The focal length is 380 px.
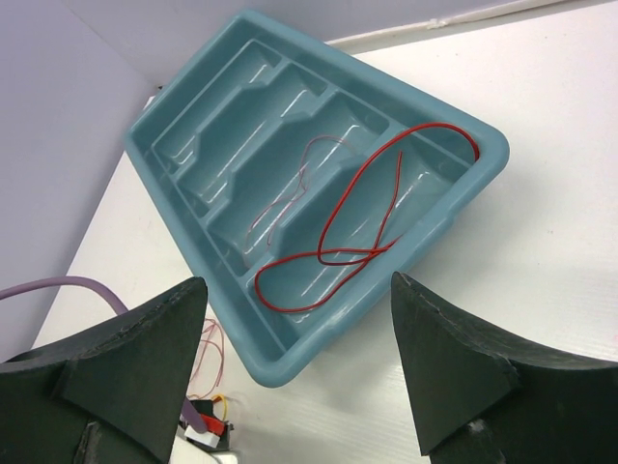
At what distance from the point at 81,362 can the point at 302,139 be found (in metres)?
0.45

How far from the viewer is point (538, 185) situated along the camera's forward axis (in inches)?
14.67

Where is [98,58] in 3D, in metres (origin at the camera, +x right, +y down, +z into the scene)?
(-0.423, -0.350, 0.750)

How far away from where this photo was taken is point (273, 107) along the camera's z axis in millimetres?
571

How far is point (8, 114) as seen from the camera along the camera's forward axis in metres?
0.63

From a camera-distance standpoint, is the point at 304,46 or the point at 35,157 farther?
the point at 35,157

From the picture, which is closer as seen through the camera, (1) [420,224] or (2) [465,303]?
(1) [420,224]

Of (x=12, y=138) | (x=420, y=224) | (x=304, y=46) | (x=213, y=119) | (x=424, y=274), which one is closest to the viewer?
(x=420, y=224)

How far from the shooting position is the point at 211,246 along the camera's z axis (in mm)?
467

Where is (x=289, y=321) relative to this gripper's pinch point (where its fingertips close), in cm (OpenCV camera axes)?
(-1.9, 7.7, 27.4)

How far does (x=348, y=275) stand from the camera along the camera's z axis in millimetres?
421

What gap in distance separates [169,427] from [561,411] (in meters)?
0.10

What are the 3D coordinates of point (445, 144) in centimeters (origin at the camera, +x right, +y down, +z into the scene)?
(12.9, -8.6, 36.4)

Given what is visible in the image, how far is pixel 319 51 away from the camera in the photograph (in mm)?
469

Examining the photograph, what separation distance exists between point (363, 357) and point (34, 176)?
658 mm

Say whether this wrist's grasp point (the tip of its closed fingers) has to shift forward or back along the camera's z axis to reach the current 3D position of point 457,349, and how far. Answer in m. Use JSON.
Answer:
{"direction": "back", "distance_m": 0.067}

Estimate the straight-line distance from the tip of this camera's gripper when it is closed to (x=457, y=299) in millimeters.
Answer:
264

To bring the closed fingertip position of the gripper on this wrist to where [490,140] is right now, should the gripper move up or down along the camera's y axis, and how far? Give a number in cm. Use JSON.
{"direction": "up", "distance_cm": 9.7}

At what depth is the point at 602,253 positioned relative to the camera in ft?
1.06

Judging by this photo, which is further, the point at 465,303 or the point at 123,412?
the point at 465,303

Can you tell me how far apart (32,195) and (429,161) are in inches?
26.62

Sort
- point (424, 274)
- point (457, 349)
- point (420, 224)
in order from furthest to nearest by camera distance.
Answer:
point (424, 274) → point (420, 224) → point (457, 349)

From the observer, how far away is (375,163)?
0.42 m

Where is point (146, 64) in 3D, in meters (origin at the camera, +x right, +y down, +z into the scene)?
(-0.346, -0.358, 0.795)

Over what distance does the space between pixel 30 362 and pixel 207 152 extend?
52.8 cm

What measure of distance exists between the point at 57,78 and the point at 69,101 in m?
0.04

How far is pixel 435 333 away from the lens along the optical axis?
9.6 centimetres
